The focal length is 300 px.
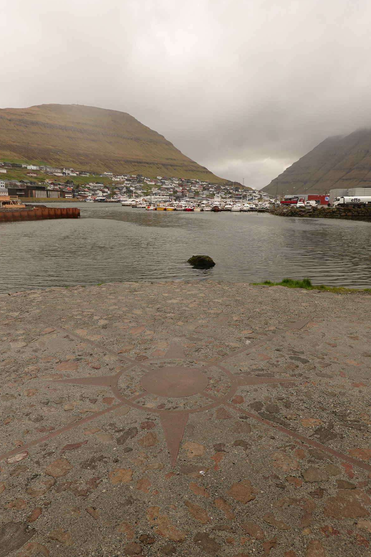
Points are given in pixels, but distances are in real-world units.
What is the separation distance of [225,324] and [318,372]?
259 centimetres

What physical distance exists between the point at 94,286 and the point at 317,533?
9.79m

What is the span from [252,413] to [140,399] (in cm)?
150

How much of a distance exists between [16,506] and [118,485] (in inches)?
34.4

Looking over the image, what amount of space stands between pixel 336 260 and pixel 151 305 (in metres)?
20.9

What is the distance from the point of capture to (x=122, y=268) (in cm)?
2031

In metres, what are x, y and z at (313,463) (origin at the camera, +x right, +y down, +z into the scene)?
(1.30, 1.88, 3.01)

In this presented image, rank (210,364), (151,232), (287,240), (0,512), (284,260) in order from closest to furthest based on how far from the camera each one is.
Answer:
(0,512), (210,364), (284,260), (287,240), (151,232)

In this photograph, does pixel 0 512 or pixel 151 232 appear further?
pixel 151 232

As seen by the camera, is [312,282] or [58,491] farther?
[312,282]

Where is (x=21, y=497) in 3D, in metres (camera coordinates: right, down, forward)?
(-1.47, 1.96, 2.65)

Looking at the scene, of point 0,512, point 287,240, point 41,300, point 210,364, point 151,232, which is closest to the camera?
point 0,512

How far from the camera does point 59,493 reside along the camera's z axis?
269cm

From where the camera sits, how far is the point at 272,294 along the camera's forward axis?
33.4ft

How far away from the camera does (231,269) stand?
2036 cm

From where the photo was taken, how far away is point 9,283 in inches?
650

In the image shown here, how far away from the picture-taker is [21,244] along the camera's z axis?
1286 inches

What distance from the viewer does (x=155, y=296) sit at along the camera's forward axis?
941cm

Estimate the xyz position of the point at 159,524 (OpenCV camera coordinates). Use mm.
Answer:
(-211, 2021, 2433)

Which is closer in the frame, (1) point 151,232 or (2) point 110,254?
(2) point 110,254

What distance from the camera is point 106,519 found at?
247cm

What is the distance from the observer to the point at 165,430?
3.47 meters

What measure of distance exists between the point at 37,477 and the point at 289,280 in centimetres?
1245
